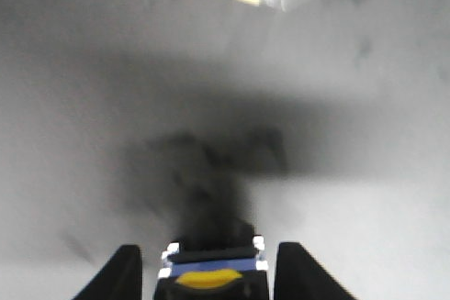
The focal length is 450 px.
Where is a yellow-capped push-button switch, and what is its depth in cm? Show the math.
Pixel: (215, 278)
Edges: (175, 282), (241, 276)
Size in pixels = √((241 - 175)² + (282 - 276)²) = 66 px
Real size ≈ 1.7 cm
Distance = focal length × real size / size in pixels = 450 × 1.7 / 66 = 11.6 cm
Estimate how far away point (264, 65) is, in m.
0.142
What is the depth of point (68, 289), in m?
0.150
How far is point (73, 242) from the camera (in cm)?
14.7
